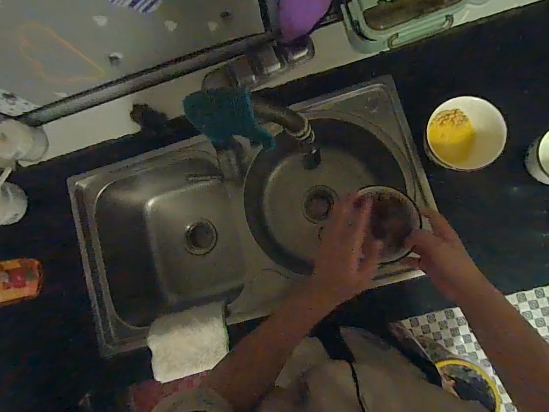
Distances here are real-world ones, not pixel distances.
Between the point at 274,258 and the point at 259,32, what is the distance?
553mm

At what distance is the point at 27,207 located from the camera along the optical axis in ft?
2.232

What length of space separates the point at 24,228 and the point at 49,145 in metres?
0.220

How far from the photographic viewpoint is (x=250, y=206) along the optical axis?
0.803 meters

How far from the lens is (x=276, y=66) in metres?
0.625

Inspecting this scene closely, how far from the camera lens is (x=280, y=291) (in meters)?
0.558

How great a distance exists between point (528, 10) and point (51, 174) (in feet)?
3.866

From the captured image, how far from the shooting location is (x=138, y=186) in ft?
2.498

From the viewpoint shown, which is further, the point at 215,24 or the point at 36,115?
the point at 36,115

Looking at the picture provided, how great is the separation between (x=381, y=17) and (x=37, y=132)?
83.8 cm

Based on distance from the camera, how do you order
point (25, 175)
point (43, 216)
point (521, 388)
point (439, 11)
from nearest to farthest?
1. point (521, 388)
2. point (439, 11)
3. point (25, 175)
4. point (43, 216)

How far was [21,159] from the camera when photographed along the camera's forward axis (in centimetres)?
66.2

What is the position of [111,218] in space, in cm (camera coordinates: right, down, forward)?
(-42.0, 3.2, 71.6)

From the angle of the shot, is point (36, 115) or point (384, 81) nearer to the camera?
point (384, 81)

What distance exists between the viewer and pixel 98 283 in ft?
2.145

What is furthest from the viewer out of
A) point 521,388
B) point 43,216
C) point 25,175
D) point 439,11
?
point 43,216

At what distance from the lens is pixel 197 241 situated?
0.862 metres

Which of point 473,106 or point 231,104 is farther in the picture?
point 231,104

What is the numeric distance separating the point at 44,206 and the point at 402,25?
0.933m

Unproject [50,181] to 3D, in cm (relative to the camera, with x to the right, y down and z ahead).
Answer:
(-57.9, -6.2, 71.8)

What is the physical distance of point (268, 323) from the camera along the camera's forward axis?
0.479m

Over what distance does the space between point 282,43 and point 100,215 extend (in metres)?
0.589

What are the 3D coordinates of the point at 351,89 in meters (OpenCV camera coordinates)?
(0.167, -0.252, 0.601)
